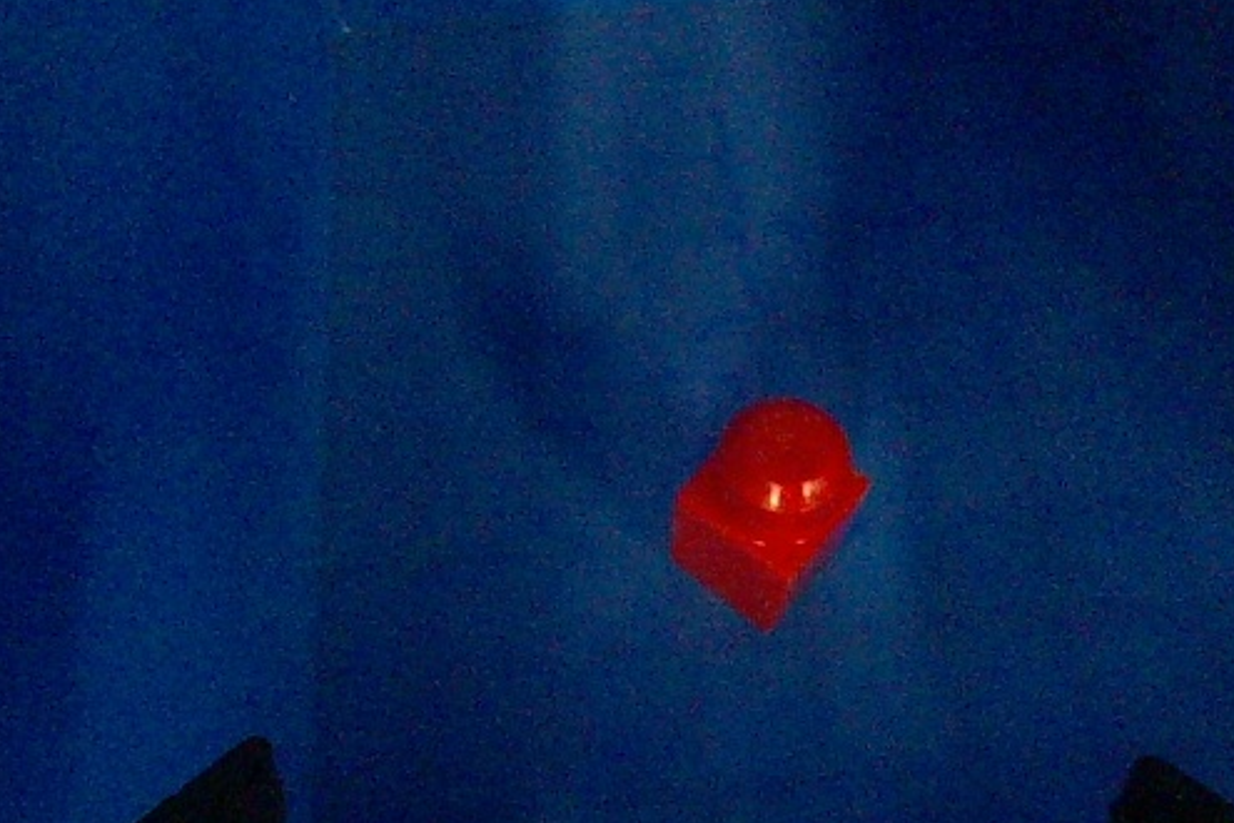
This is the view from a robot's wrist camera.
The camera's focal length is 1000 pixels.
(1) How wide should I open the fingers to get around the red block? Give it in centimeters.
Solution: 3.4
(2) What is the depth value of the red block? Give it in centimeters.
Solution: 21.6
